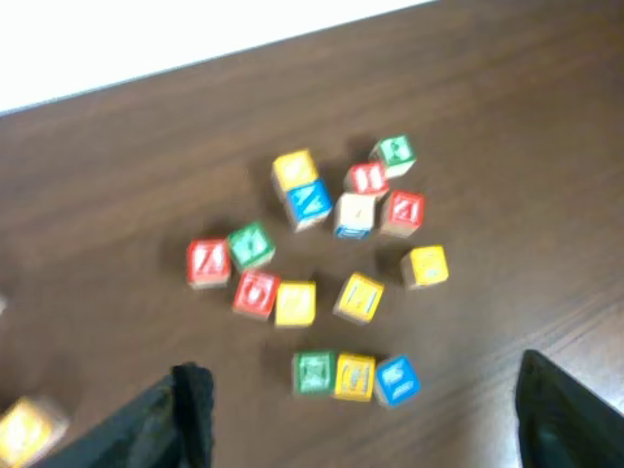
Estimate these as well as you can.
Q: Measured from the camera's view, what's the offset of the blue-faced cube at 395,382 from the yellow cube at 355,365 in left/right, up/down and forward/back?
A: Right: 3.3 cm, down: 1.5 cm, forward: 0.2 cm
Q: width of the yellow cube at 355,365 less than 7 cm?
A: Yes
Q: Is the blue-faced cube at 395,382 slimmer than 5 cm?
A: Yes
